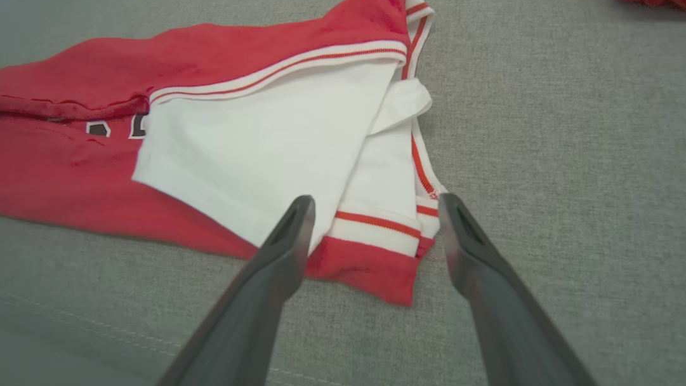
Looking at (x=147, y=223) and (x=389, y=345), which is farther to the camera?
(x=147, y=223)

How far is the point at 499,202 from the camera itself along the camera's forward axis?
149mm

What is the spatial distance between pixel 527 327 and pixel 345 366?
11.1 cm

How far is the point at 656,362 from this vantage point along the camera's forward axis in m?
0.116

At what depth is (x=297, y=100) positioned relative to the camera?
0.583ft

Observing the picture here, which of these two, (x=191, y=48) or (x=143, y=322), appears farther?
(x=191, y=48)

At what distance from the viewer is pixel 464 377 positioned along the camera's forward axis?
136mm

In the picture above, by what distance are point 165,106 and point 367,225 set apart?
0.141 metres

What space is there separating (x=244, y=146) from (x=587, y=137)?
0.586ft

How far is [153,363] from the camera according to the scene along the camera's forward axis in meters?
0.182

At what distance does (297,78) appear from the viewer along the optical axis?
0.185 m

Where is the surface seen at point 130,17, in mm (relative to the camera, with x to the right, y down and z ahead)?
(-209, -173, 306)

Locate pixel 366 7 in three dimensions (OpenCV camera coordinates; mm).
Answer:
(15, -114, 187)

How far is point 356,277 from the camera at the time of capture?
14.3 centimetres

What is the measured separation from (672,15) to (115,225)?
1.192 ft

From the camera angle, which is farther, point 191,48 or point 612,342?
point 191,48

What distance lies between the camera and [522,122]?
0.160 meters

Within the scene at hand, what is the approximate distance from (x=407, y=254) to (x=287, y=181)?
68mm

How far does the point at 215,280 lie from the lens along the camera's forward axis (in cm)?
17.8

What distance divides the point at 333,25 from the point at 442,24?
0.245 ft

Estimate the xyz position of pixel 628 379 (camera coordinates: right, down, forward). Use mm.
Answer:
(116, 76, 117)

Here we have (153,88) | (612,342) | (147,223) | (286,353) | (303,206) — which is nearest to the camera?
(303,206)

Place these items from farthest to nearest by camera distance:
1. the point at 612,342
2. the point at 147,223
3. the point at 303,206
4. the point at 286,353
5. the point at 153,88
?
the point at 153,88 > the point at 147,223 > the point at 286,353 > the point at 612,342 > the point at 303,206
